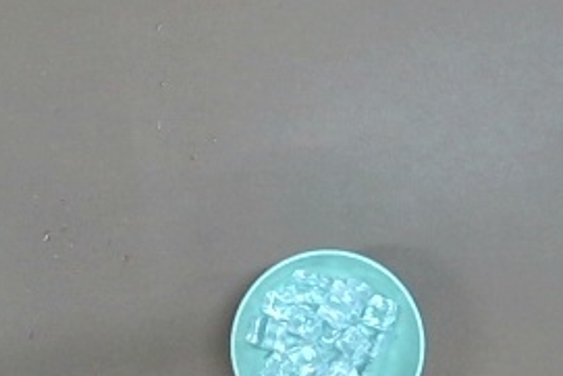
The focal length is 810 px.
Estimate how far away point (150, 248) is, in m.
0.61
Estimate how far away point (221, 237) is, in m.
0.61
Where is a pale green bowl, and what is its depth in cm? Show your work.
Location: (393, 374)
Endpoints: (231, 345), (424, 345)
Size in the image = 424 - 231 = 193 px
Real size ≈ 13.8 cm
Depth = focal length · real size / size in the image = 810 · 13.8 / 193 = 57.9 cm
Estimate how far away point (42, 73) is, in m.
0.60
